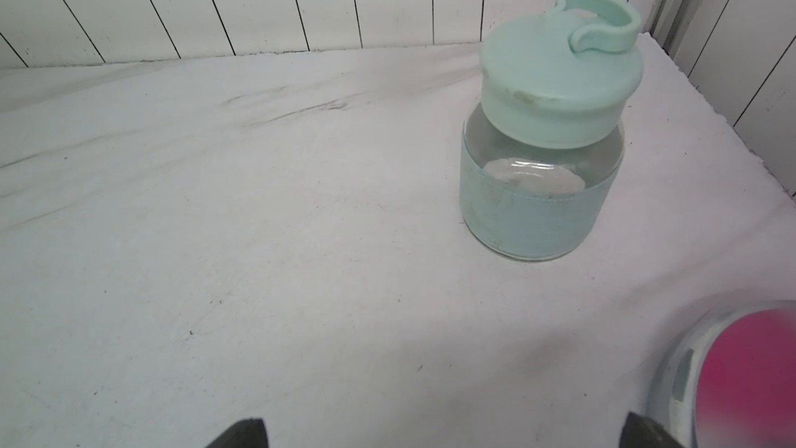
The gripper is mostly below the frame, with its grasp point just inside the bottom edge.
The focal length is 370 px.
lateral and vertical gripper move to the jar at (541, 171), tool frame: Right: 4.0 cm, up: 3.7 cm
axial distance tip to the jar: 8.8 cm
